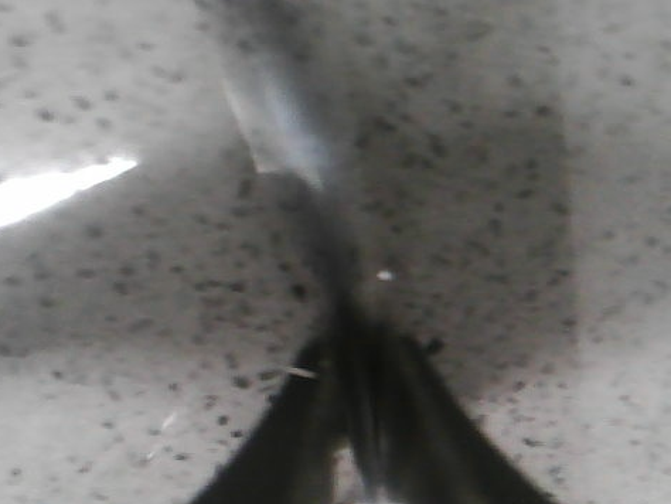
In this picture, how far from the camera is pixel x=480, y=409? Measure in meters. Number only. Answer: 0.091
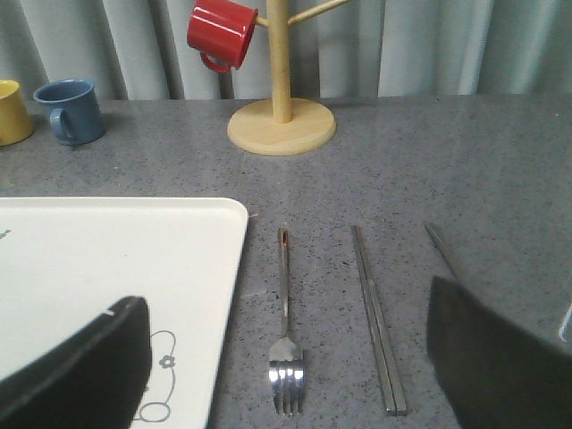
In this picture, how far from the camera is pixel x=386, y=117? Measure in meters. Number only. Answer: 0.621
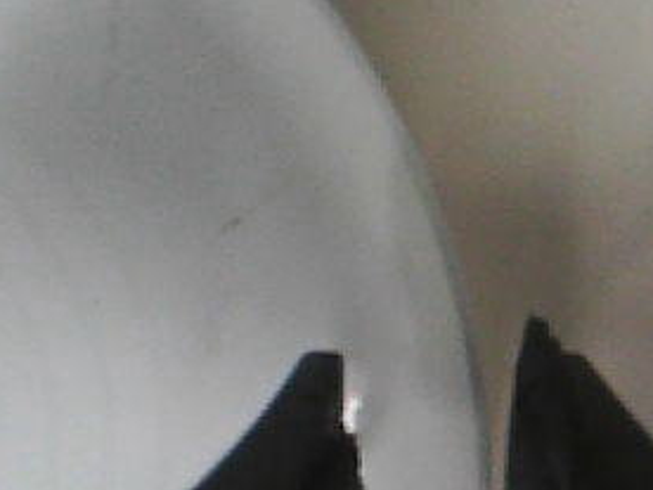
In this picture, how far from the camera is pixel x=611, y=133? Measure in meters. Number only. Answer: 0.135
